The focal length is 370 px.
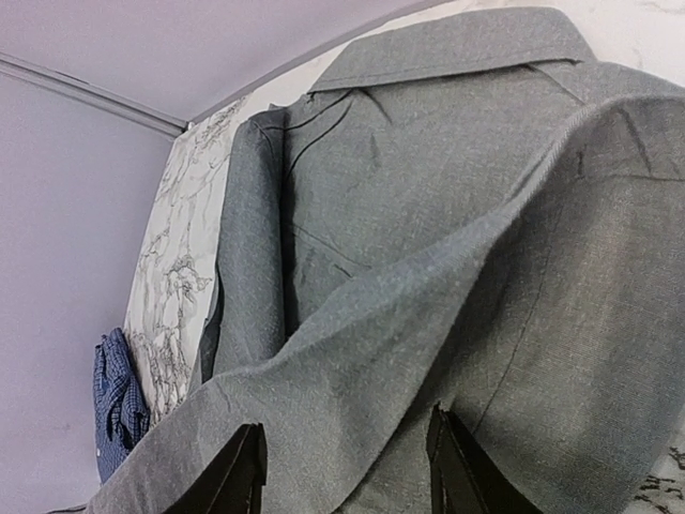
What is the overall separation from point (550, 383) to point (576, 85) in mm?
92

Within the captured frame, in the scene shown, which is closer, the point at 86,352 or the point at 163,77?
the point at 163,77

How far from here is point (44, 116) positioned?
1.569ft

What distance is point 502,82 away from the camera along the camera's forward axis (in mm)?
117

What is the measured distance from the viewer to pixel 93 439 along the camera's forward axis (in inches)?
22.27

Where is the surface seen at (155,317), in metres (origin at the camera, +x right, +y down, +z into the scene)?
(-0.217, 0.077, 0.410)

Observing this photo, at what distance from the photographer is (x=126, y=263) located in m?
0.60

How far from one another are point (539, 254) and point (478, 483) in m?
0.07

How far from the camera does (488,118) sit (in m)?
0.12

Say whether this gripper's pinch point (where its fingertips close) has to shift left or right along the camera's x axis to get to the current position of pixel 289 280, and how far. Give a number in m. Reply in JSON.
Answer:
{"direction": "left", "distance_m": 0.024}

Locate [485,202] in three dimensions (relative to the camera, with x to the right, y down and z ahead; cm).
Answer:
(4.8, -1.6, 10.9)

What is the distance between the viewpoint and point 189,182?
0.43 m

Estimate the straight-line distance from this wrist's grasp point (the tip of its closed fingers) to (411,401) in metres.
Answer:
0.03

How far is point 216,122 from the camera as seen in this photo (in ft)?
1.35

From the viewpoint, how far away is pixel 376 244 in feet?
0.45

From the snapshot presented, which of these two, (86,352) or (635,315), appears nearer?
(635,315)

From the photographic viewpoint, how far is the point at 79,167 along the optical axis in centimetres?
53.5

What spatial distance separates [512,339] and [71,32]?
0.55m

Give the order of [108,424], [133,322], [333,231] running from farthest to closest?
[133,322] → [108,424] → [333,231]

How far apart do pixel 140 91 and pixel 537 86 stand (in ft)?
1.95

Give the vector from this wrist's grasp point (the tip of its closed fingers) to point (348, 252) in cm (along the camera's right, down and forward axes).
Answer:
(0.5, -5.3, 5.5)

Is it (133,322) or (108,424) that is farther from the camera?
(133,322)

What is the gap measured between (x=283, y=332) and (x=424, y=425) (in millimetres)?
90

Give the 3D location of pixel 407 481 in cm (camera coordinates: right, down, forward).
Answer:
(2.7, 8.2, 11.5)

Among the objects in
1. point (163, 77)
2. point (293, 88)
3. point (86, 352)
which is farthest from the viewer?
point (86, 352)

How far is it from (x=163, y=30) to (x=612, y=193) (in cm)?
41.0

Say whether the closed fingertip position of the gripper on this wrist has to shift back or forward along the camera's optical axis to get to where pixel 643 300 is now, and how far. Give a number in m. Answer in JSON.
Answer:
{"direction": "back", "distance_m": 0.019}
